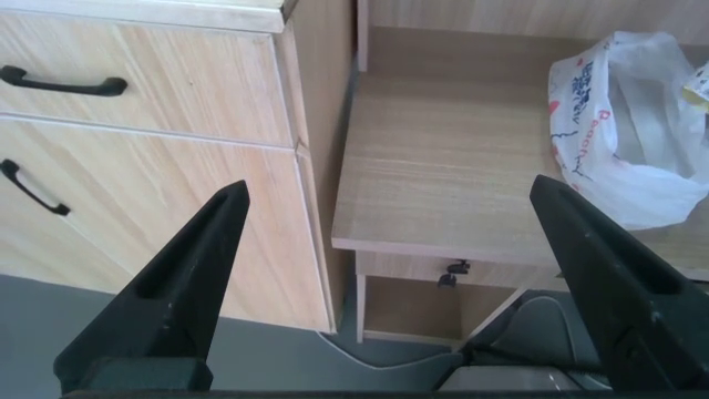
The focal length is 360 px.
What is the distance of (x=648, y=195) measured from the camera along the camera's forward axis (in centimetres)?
41.9

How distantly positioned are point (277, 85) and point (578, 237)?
285mm

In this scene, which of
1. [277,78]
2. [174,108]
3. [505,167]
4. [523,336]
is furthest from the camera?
[523,336]

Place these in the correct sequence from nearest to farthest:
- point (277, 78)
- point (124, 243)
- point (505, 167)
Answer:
point (277, 78) < point (505, 167) < point (124, 243)

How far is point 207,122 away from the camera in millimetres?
381

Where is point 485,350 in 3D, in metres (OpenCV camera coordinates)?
(0.392, 0.416, 1.072)

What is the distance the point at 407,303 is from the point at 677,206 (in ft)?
2.279

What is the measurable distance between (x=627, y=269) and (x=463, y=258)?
399mm

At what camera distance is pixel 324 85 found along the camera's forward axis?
44.4 cm

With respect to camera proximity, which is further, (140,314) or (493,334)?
(493,334)

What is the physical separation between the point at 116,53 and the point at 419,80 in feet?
1.494

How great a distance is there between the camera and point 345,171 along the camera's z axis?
52.1 cm

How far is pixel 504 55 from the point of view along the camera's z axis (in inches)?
26.58

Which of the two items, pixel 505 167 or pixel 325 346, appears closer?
pixel 505 167

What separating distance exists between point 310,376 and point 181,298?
1064 millimetres

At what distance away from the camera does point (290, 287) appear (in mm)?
760

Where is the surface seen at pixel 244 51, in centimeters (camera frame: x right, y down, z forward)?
(-8.8, -12.9, 30.2)

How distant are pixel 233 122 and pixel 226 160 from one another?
6.7cm

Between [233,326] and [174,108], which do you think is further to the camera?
[233,326]

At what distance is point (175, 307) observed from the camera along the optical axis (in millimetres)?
79

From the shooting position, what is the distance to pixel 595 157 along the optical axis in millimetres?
434

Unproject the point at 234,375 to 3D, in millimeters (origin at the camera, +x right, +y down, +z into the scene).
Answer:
(-331, 473, 1044)

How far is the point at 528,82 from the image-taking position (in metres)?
0.635
